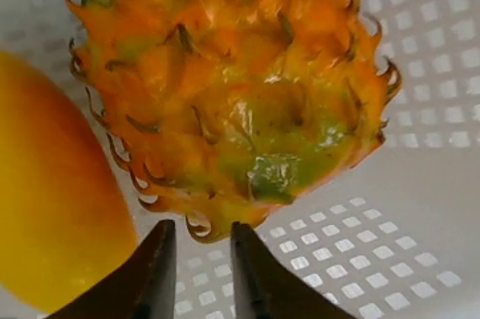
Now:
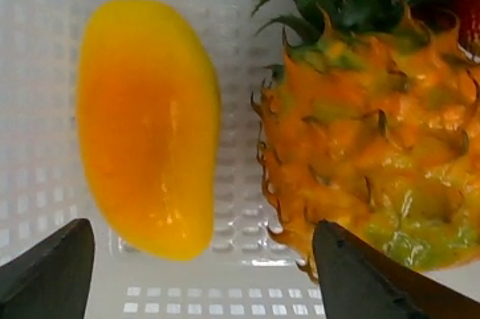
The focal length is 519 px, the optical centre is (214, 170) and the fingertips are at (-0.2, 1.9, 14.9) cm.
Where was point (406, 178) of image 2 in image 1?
[239, 90]
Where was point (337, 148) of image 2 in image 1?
[156, 86]
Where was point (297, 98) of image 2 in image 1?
[100, 46]
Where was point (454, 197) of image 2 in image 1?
[298, 93]
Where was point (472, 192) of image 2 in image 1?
[324, 81]
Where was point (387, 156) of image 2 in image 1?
[211, 74]
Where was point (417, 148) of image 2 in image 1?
[237, 53]
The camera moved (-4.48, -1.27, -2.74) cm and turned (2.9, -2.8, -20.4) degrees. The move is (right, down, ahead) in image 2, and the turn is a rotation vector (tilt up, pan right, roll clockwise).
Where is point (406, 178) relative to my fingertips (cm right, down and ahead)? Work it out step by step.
Same point in image 1: (239, 90)
Lens distortion: small
Corrected for the turn = (239, 90) rotated by (-2.9, 2.8, 20.4) degrees = (285, 134)
Shift in x = 285 − 406 = -121 px
Pixels from centre = 285 − 214 = 71 px
Depth = (focal length × move right − pixels from centre × move ahead) ÷ shift = (519 × (-4.48) − 71 × (-2.74)) ÷ (-121) = (-2325.12 − (-194.54)) ÷ (-121) = -2130.58 ÷ (-121) = 17.6 cm
Right of the camera = (x − centre x) × depth ÷ focal length = (406 − 214) × 17.6 ÷ 519 = 6.5 cm
Down from the camera = (y − centre y) × depth ÷ focal length = (178 − 170) × 17.6 ÷ 519 = 0.3 cm
Offset = (right, down, depth) − fingertips = (6.5, 0.3, 17.6) − (-0.2, 1.9, 14.9) = (6.7, -1.6, 2.7) cm
Would the fingertips close on that exact spot? no
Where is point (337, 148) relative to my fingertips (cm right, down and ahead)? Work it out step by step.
Same point in image 1: (156, 86)
Lens distortion: small
Corrected for the turn = (156, 86) rotated by (-2.9, 2.8, 20.4) degrees = (209, 102)
Shift in x = 209 − 337 = -128 px
Pixels from centre = 209 − 214 = -5 px
Depth = (focal length × move right − pixels from centre × move ahead) ÷ shift = (519 × (-4.48) − (-5) × (-2.74)) ÷ (-128) = (-2325.12 − 13.7) ÷ (-128) = -2338.82 ÷ (-128) = 18.3 cm
Right of the camera = (x − centre x) × depth ÷ focal length = (337 − 214) × 18.3 ÷ 519 = 4.3 cm
Down from the camera = (y − centre y) × depth ÷ focal length = (148 − 170) × 18.3 ÷ 519 = -0.8 cm
Offset = (right, down, depth) − fingertips = (4.3, -0.8, 18.3) − (-0.2, 1.9, 14.9) = (4.5, -2.7, 3.4) cm
Would the fingertips close on that exact spot? no
